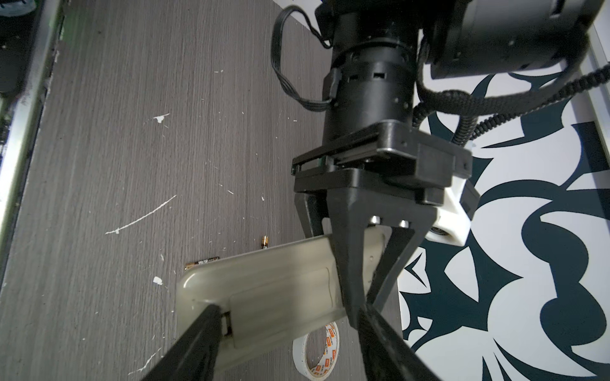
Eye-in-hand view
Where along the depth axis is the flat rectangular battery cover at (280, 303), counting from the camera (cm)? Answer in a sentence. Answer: From where the picture was taken, the flat rectangular battery cover at (280, 303) is about 11 centimetres away.
